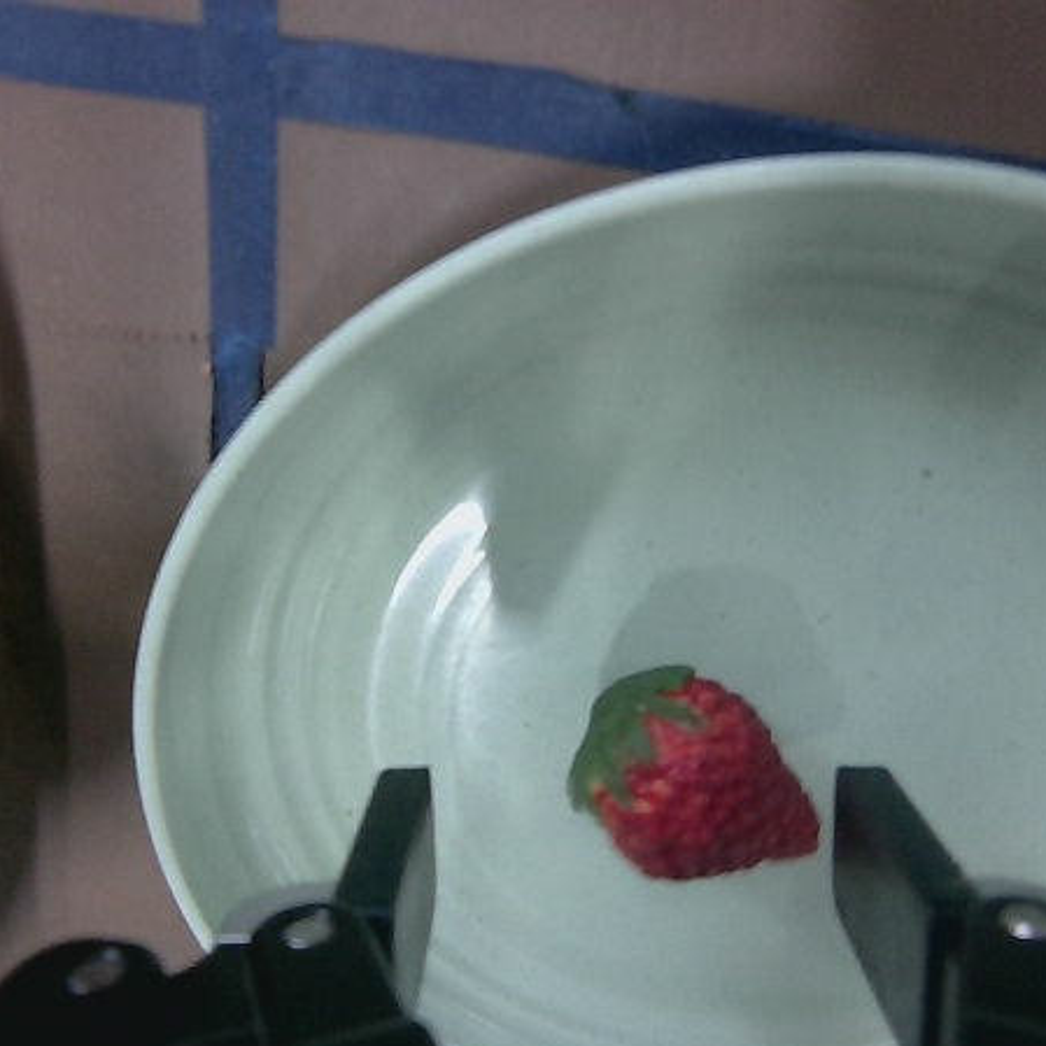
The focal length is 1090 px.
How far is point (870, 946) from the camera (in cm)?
13.5
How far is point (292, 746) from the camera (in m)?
0.180
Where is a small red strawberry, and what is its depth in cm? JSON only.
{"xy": [681, 769], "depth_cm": 16.9}
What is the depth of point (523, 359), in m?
0.143
